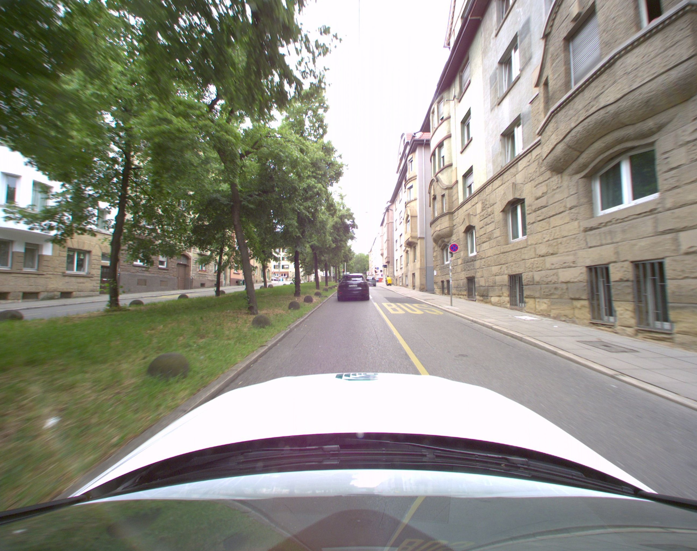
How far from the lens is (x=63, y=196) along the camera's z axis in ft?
22.7

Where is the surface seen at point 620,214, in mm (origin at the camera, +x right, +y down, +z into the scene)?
(6380, -1410, 6223)

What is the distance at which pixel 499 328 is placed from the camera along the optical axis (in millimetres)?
7200

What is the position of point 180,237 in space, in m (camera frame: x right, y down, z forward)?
(-8.00, -1.67, 12.03)

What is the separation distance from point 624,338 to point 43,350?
36.1 ft

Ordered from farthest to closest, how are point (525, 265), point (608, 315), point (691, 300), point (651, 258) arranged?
point (525, 265) → point (608, 315) → point (651, 258) → point (691, 300)

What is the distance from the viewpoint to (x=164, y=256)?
10.0 meters

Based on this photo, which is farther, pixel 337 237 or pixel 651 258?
pixel 337 237

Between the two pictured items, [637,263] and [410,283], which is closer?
[637,263]

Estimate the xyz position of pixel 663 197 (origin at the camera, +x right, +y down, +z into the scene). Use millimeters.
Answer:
(6381, -1553, 5364)

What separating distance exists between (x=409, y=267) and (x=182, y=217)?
2538cm

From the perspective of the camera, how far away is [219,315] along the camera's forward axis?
829 centimetres

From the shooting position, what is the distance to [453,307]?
11822mm

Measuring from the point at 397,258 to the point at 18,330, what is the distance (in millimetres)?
38266

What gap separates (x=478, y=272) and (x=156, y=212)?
14.5 metres

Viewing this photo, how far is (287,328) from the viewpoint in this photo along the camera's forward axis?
727cm

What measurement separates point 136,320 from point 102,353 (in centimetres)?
362

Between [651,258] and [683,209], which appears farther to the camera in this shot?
[651,258]

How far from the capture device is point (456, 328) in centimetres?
746

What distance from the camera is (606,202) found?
7.24 metres

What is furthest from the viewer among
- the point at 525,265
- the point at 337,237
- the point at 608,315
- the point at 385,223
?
the point at 385,223

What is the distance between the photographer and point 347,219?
2197 centimetres

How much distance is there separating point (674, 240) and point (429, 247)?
70.0ft
